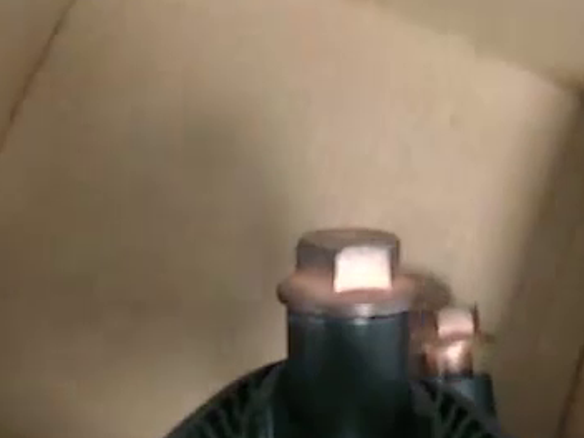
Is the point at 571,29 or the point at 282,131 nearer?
the point at 571,29

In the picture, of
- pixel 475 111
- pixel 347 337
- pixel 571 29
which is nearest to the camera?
pixel 347 337

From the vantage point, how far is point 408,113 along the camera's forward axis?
0.196 m

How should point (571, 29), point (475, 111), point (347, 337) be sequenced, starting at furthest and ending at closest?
point (475, 111), point (571, 29), point (347, 337)

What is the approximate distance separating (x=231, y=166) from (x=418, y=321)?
6.3 cm

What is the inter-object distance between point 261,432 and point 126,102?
118mm

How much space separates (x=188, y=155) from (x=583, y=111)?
10.4cm

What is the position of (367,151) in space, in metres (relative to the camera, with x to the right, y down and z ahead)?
(0.020, -0.018, 0.194)

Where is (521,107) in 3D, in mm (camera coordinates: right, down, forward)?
(61, -30, 194)

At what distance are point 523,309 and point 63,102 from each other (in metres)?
0.128

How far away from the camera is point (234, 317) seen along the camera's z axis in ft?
0.614

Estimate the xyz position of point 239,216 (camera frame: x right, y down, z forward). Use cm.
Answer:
(-1.3, -0.1, 19.3)

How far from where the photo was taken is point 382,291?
0.105m

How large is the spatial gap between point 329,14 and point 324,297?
11.8cm

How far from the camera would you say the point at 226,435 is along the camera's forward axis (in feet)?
0.340

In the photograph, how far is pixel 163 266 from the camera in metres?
0.191

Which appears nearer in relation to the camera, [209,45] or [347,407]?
[347,407]

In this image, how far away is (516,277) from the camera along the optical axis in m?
0.184

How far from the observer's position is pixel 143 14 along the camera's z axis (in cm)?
20.6

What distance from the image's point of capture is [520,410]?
0.176 metres

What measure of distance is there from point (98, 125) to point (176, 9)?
0.122 ft

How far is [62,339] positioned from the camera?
0.620ft

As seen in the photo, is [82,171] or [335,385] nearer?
[335,385]
